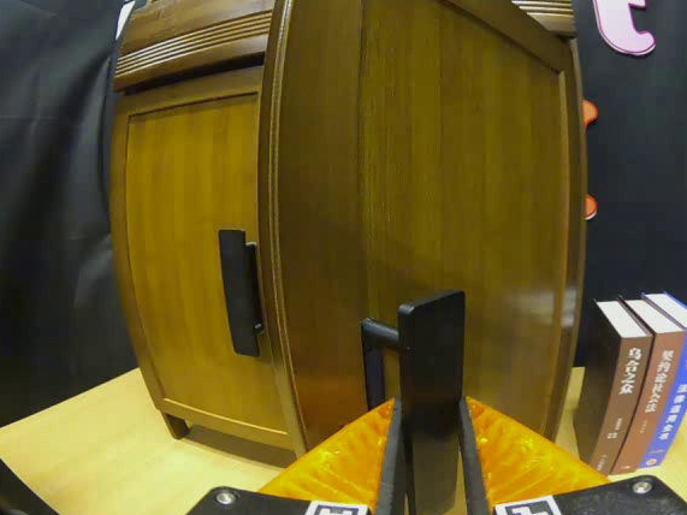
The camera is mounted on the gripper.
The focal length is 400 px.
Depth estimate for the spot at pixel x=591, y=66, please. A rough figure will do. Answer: 64 cm.
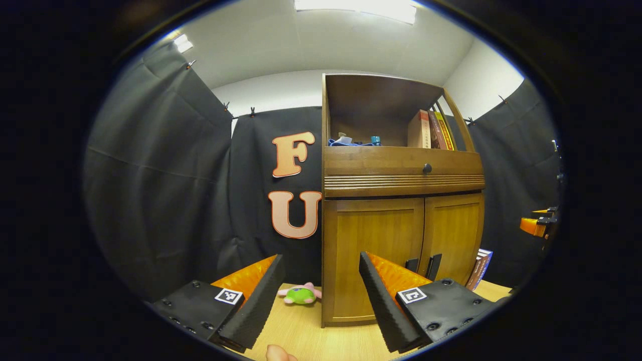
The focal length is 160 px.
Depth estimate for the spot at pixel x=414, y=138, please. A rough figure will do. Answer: 63 cm.
